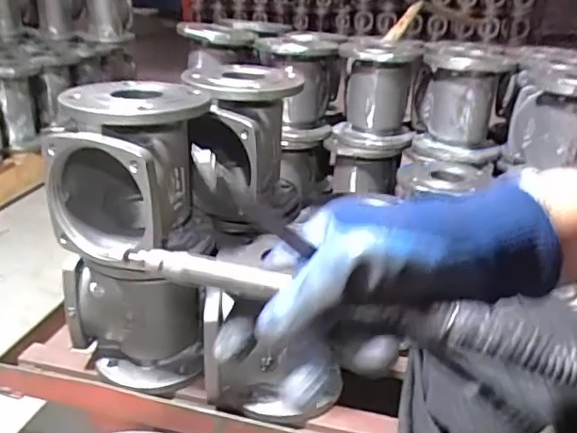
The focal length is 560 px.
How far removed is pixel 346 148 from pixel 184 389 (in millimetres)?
644

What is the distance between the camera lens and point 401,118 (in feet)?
4.529

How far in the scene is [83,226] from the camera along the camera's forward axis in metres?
0.699

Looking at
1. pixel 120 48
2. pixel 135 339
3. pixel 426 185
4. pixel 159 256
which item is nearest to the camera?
pixel 159 256

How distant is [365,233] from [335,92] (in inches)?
48.73

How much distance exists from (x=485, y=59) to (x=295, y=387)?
99.4 cm

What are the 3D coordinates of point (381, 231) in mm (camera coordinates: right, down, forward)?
(44, 7, 261)

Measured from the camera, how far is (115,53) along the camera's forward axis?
2.198 metres

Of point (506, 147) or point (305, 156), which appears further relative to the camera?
point (305, 156)

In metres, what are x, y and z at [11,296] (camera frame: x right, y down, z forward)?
(-0.592, 0.170, 1.195)

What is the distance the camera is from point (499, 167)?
1.168 meters

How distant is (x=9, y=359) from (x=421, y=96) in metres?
0.980

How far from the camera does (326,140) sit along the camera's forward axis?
1.264m

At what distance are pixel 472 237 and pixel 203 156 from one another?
0.133m

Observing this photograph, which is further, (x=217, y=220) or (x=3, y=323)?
(x=3, y=323)

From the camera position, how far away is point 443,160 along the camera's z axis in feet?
3.792

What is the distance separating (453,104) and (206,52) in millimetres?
537

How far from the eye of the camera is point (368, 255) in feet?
0.840

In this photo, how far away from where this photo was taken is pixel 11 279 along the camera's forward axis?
1.257 metres

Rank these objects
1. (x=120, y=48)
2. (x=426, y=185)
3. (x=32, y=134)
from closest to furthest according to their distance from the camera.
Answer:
(x=426, y=185)
(x=32, y=134)
(x=120, y=48)

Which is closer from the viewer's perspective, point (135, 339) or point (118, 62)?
point (135, 339)

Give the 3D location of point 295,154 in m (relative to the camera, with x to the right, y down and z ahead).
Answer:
(0.015, -0.141, 1.278)

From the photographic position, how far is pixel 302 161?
1370 millimetres
